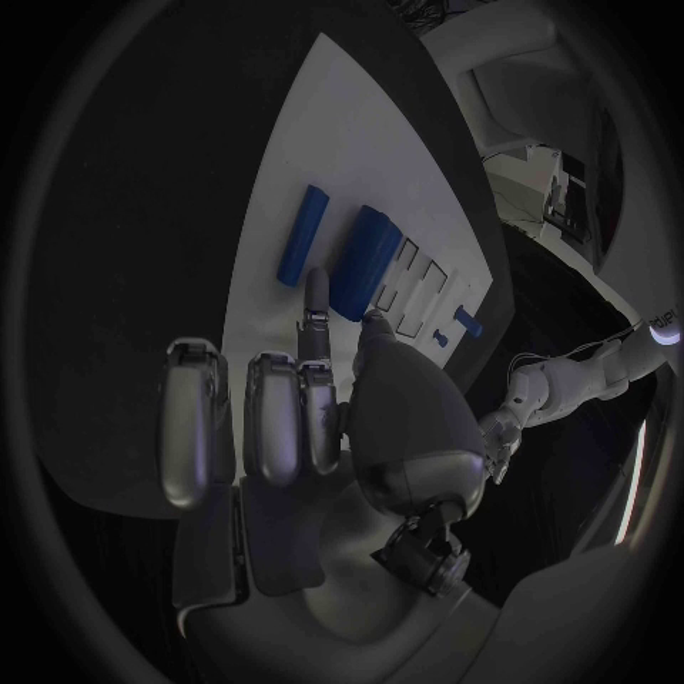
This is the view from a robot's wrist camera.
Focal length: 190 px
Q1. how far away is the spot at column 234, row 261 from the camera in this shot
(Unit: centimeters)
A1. 11.1 centimeters

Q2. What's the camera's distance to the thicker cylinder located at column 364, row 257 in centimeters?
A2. 11.9 centimeters

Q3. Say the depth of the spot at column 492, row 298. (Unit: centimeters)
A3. 34.2 centimeters

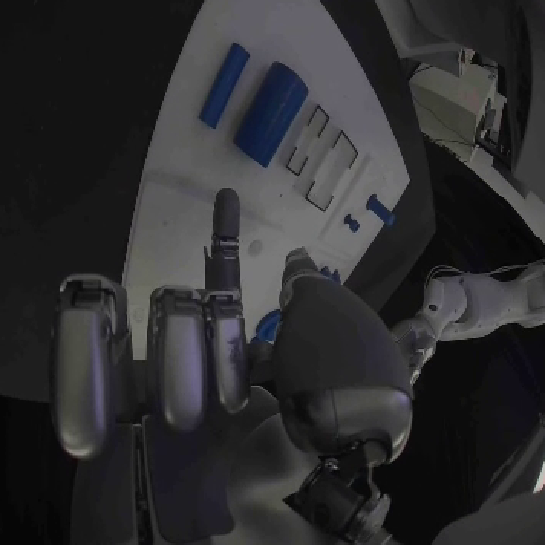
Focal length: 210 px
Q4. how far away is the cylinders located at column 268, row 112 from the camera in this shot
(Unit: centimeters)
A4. 13.3 centimeters

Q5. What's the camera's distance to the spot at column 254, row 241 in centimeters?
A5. 23.1 centimeters

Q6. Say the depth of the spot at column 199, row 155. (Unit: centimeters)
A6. 15.1 centimeters

